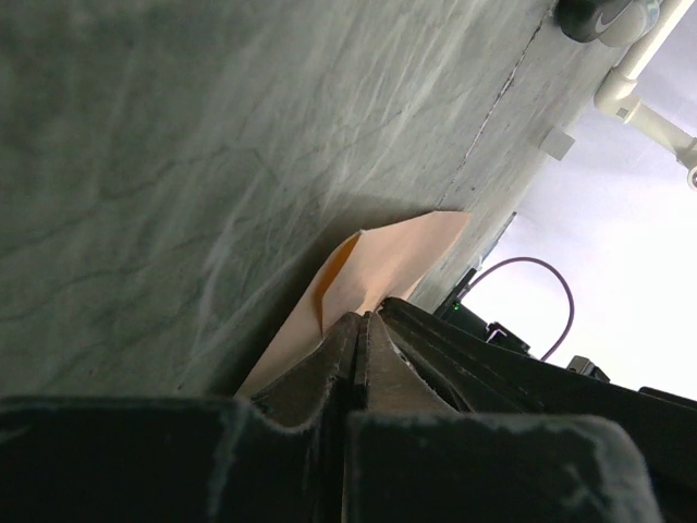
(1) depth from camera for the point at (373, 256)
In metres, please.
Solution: 0.124 m.
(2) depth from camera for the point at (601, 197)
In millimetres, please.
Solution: 750 mm.
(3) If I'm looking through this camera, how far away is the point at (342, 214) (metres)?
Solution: 0.088 m.
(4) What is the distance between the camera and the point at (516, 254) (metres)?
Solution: 0.893 m.
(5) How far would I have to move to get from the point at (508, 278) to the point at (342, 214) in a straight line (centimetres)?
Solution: 90.1 cm.
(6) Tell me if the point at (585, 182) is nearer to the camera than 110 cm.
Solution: Yep.
